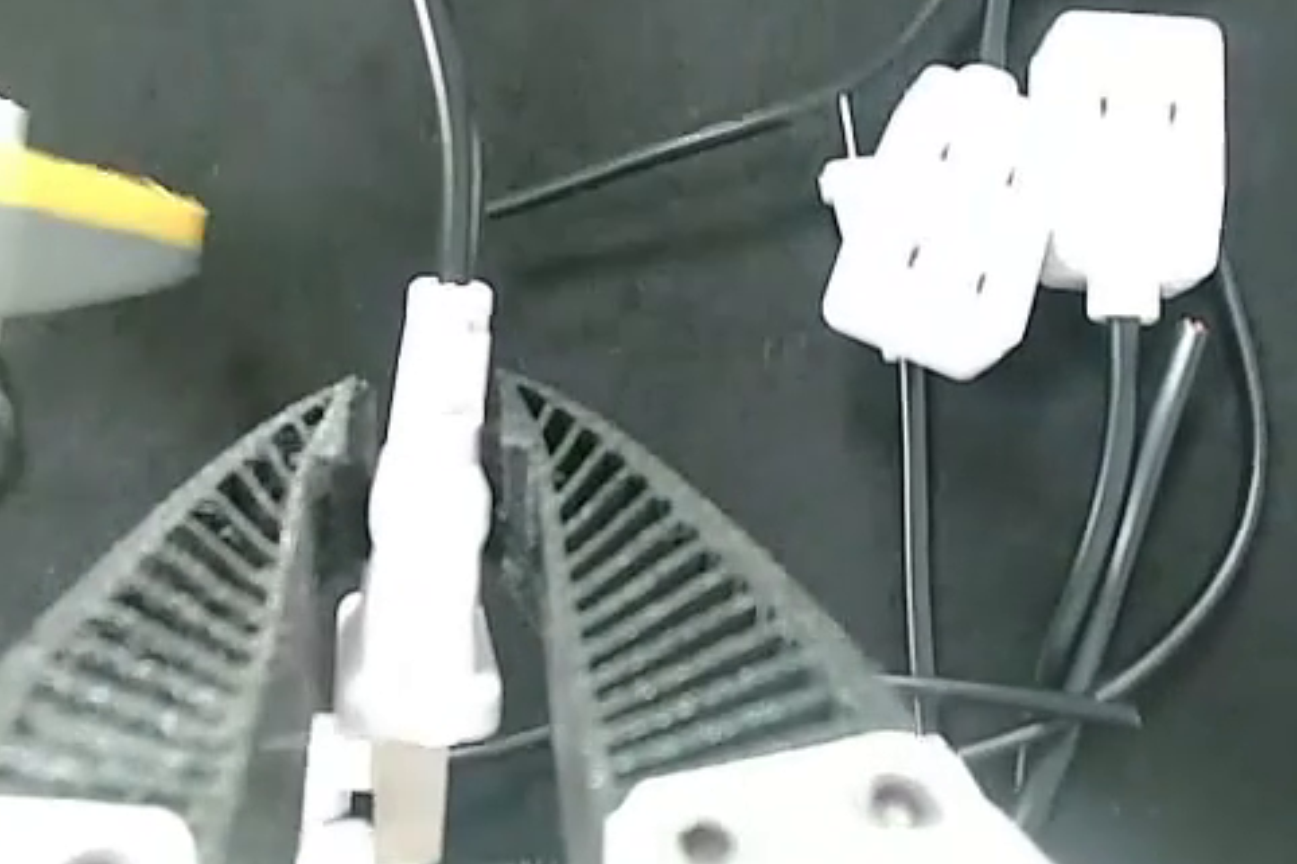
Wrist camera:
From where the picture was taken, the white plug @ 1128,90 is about 8.7 inches away.
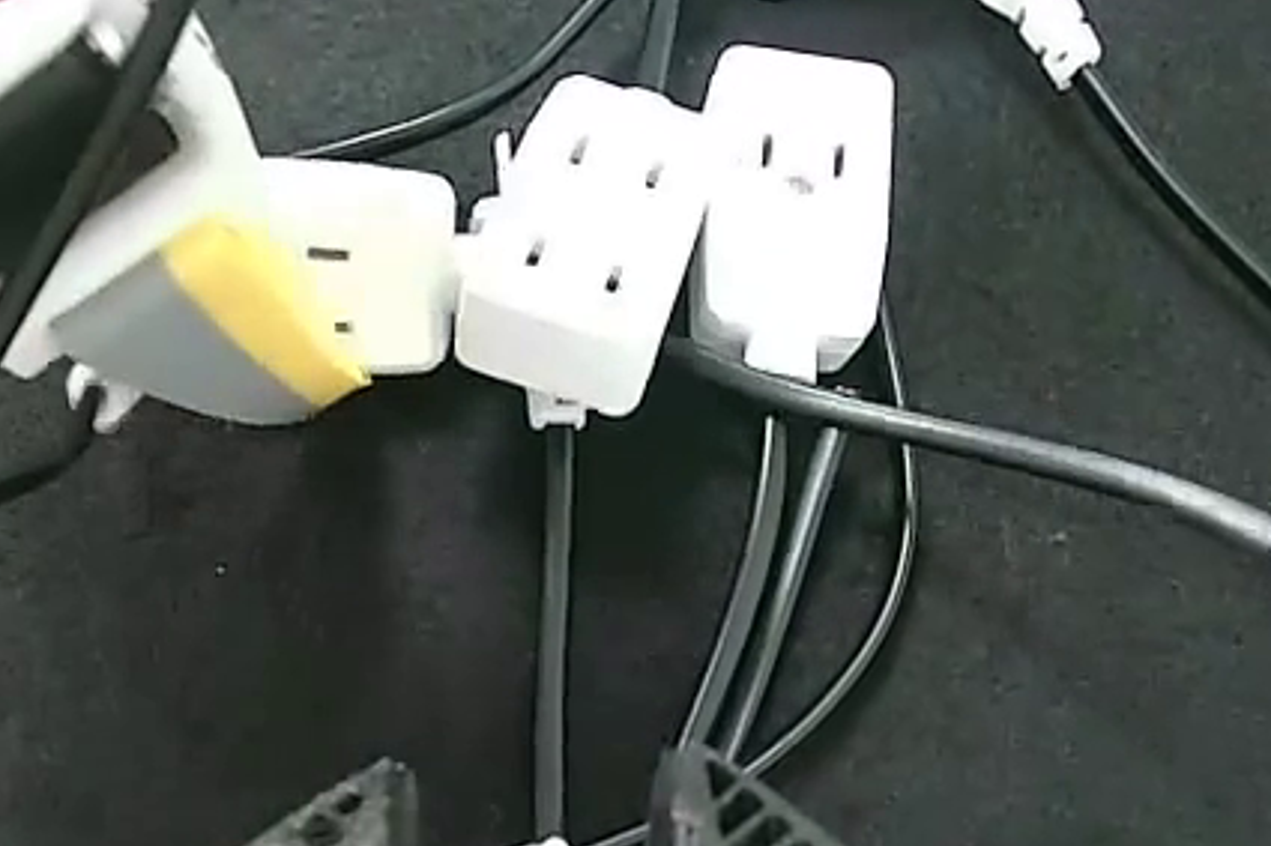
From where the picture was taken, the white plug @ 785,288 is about 8.3 inches away.
